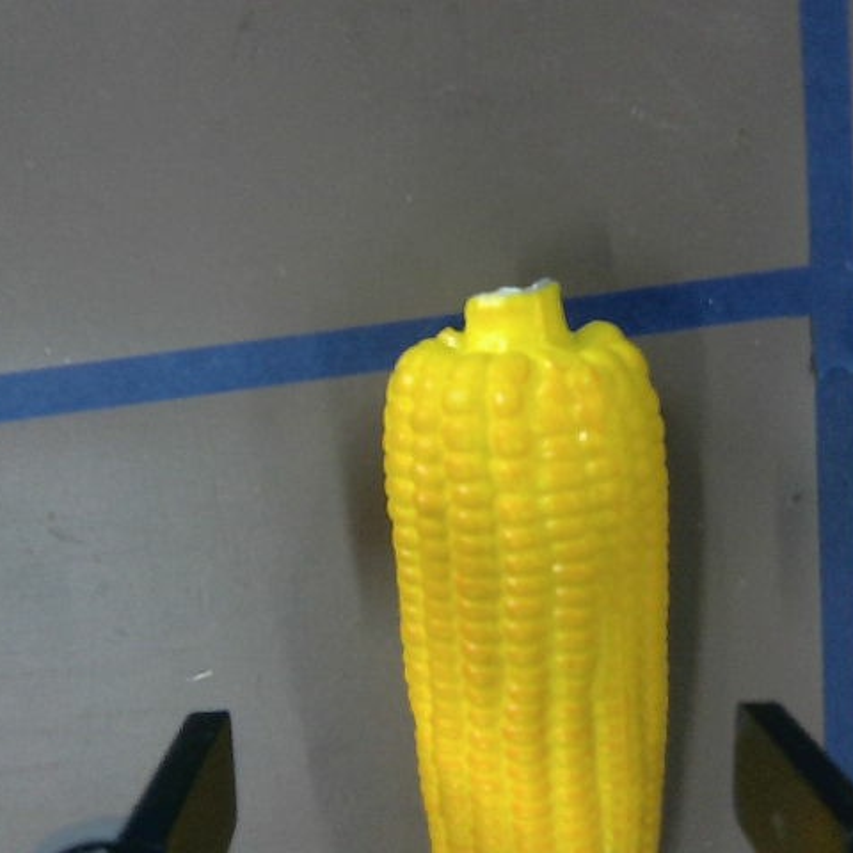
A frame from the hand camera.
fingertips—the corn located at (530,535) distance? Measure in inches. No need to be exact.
2

